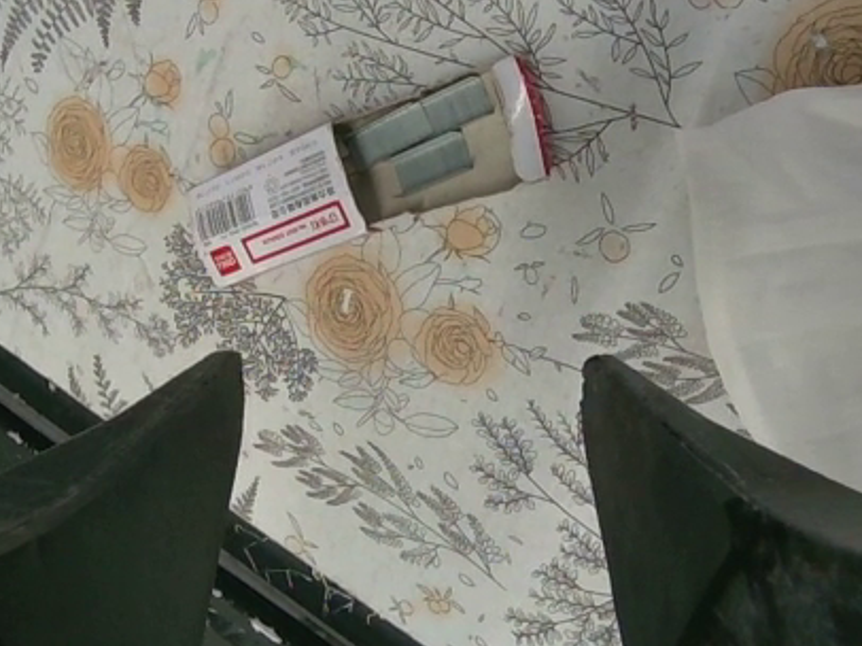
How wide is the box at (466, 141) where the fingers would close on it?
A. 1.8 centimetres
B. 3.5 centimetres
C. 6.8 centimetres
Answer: B. 3.5 centimetres
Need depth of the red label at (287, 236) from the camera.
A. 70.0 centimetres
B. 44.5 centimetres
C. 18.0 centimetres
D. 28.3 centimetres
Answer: D. 28.3 centimetres
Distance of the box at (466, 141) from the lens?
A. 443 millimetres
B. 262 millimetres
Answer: B. 262 millimetres
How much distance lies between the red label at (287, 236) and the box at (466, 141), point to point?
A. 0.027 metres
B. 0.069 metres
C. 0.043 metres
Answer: B. 0.069 metres
